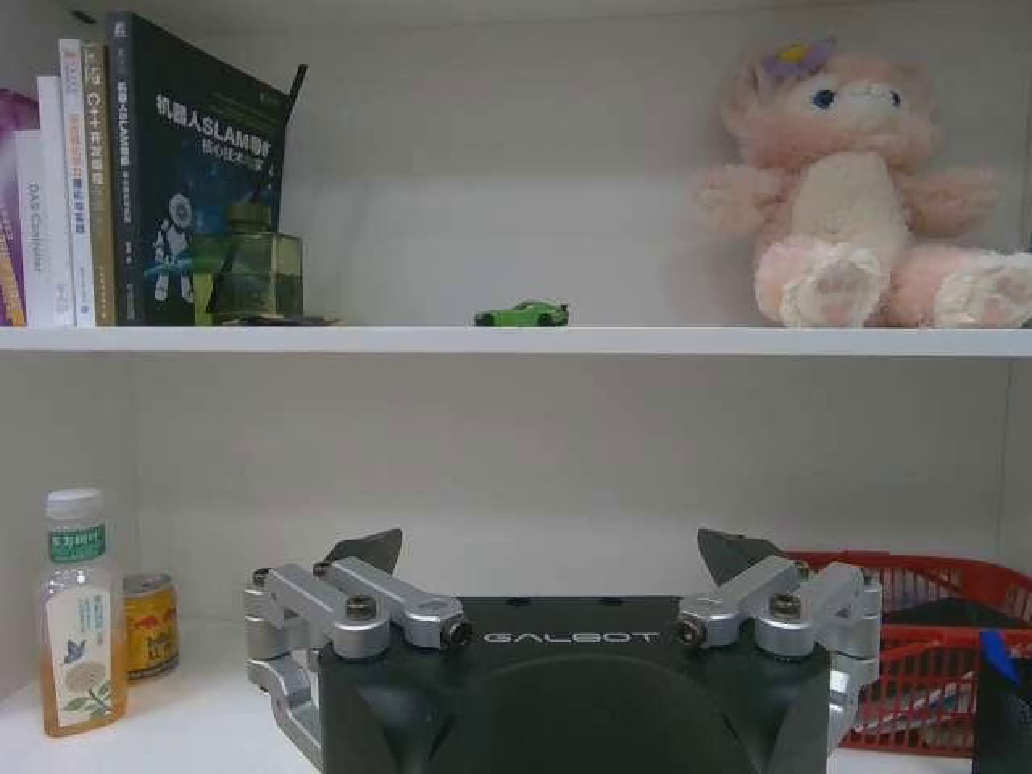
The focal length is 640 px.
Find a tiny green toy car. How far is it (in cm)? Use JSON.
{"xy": [520, 315], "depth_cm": 53.9}
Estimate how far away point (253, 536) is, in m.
0.745
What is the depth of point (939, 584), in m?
0.651
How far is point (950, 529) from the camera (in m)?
0.657
